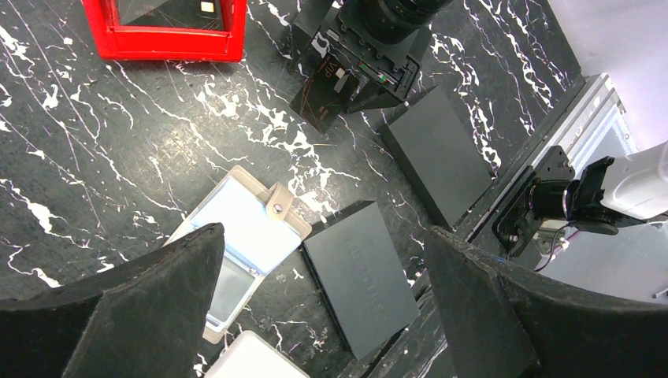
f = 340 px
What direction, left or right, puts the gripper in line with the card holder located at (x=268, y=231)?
left
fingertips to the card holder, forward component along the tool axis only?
0.105 meters
